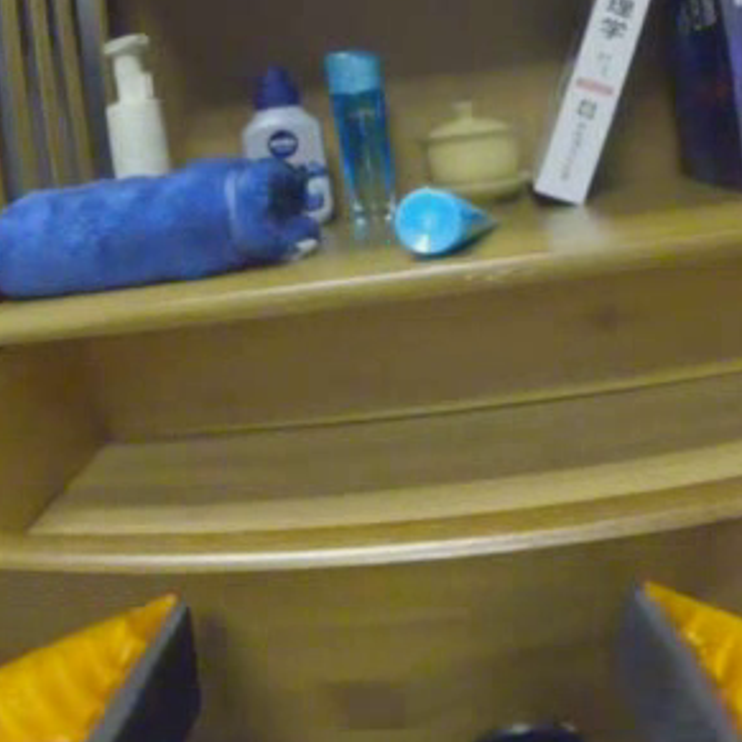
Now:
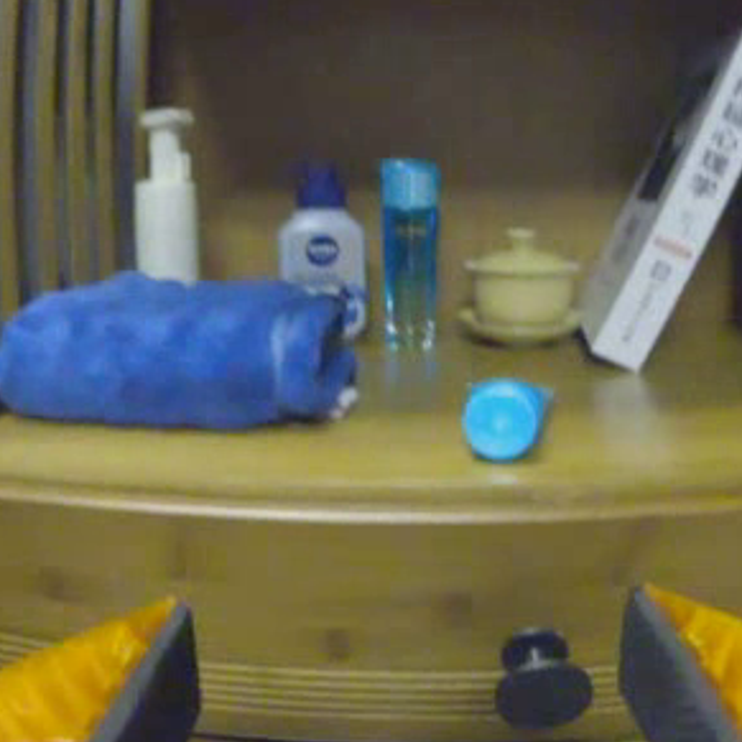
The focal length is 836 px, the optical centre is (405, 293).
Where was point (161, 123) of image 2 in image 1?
[122, 49]
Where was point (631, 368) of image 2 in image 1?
[575, 201]
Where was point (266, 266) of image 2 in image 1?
[230, 157]
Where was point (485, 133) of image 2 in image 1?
[423, 28]
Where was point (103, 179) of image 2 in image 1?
[76, 110]
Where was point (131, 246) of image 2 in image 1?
[108, 162]
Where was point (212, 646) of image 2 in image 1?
[199, 465]
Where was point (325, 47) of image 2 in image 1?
out of view
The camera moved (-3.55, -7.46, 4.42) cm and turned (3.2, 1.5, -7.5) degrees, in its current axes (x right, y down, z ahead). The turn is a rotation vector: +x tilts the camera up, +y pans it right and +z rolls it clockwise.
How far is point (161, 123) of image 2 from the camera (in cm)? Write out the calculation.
In image 1: (122, 49)
Lens distortion: too large to triangulate
Depth by eye ≈ 56.1 cm
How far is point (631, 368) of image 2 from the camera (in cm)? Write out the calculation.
In image 1: (575, 201)
Lens distortion: too large to triangulate
Depth by eye ≈ 50.8 cm
